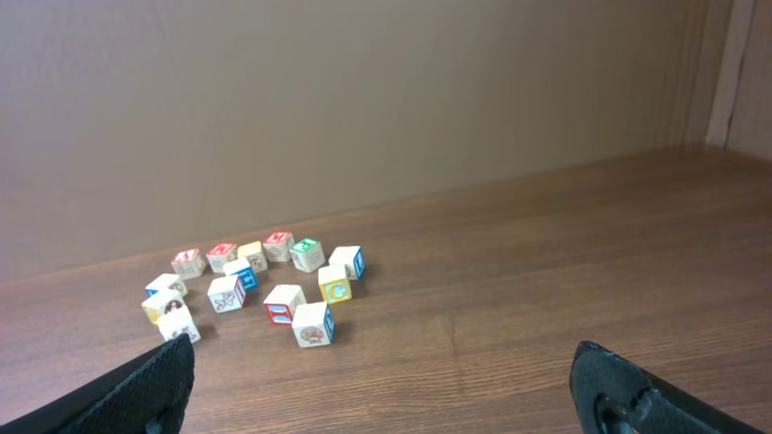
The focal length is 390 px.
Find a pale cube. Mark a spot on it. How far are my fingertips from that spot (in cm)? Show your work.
Where the fingertips would meet: at (381, 359), depth: about 9.5 cm
Pale cube: at (226, 293), depth: about 44.9 cm
Ahead = object depth - fingertip depth = 44.9 - 9.5 = 35.4 cm
Right of the fingertips: about -18.0 cm
Down from the fingertips: about 5.5 cm
Straight-line distance = sqrt(ahead^2 + right^2 + down^2) = sqrt(35.4^2 + (-18.0)^2 + 5.5^2) = 40.1 cm
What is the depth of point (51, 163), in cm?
58.6
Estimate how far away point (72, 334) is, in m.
0.470
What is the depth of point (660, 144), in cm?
64.5
